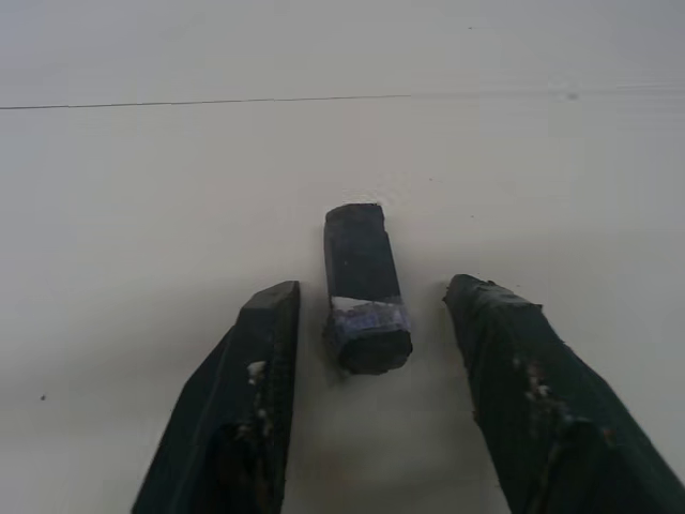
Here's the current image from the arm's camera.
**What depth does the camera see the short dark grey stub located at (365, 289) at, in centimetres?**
9.4 centimetres

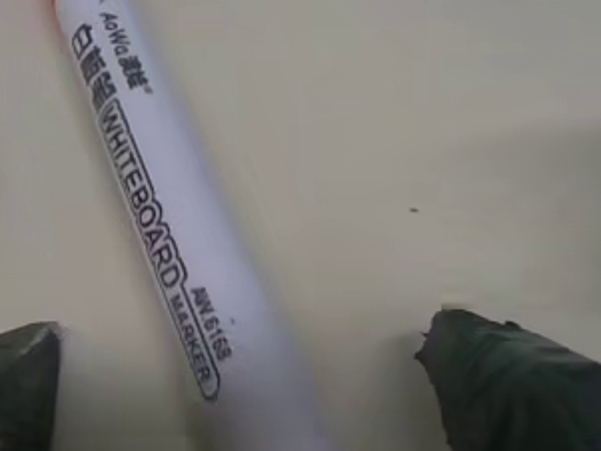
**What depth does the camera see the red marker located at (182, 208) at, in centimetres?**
11.1 centimetres

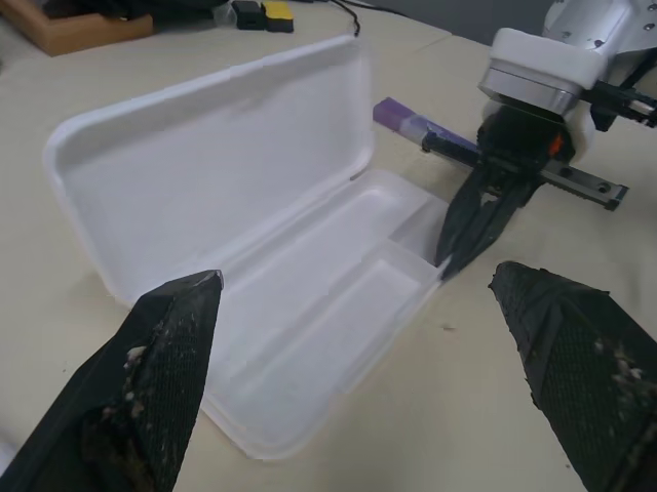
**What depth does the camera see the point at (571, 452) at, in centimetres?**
7.2 centimetres

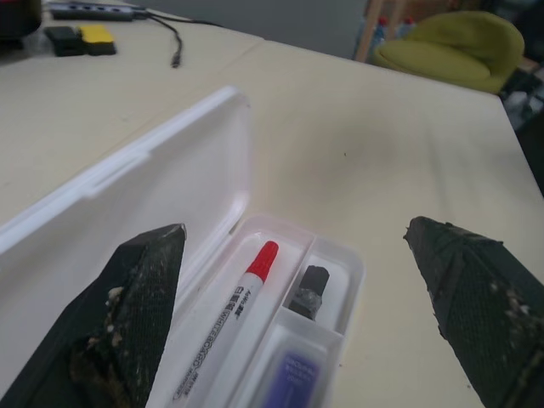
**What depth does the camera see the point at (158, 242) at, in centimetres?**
8.2 centimetres

